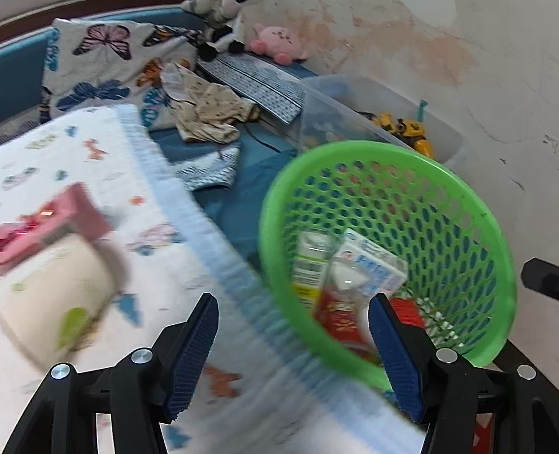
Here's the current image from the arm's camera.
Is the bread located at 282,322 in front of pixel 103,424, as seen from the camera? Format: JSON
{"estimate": null}
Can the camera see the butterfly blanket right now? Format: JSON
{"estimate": true}
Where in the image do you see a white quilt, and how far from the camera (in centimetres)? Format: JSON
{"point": [51, 165], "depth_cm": 26.9}
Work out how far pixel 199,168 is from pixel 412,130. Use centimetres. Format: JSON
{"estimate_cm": 58.5}
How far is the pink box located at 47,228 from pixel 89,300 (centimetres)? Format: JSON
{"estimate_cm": 5.9}
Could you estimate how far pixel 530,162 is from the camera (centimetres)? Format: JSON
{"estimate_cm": 58.7}
